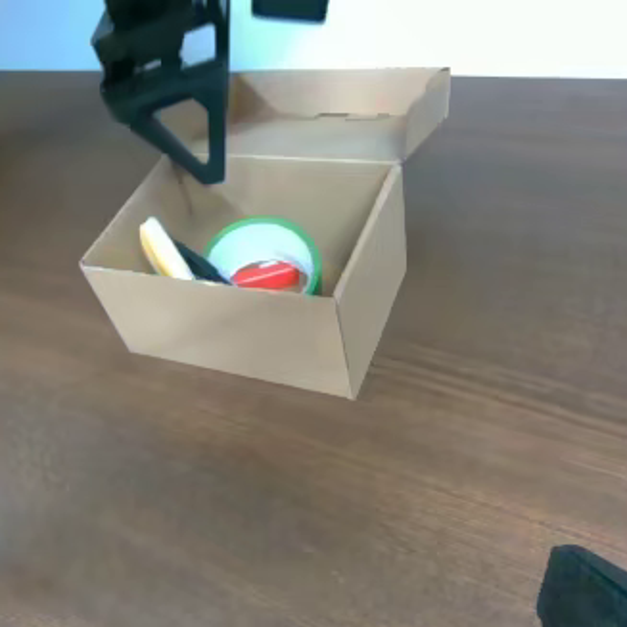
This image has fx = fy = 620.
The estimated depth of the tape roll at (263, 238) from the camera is 19 inches.
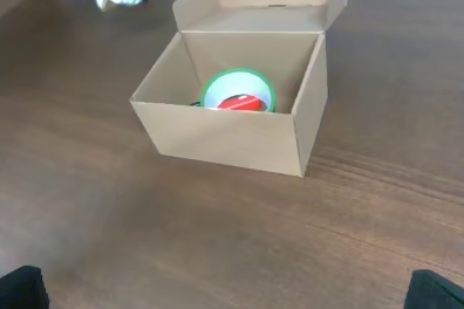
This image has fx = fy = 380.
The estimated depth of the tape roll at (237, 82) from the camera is 18 inches.
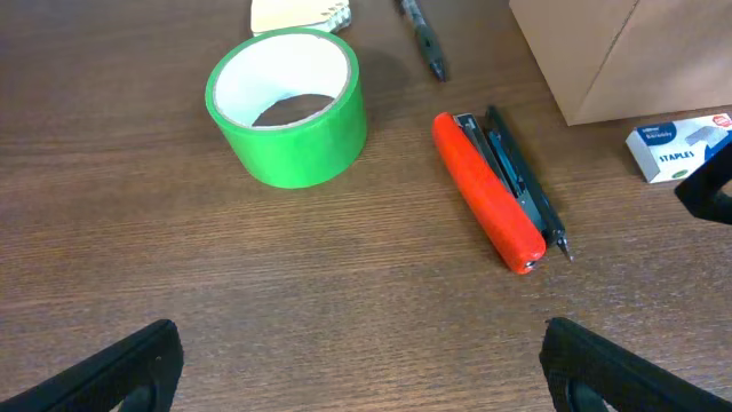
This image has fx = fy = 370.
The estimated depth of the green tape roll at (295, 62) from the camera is 10 inches.
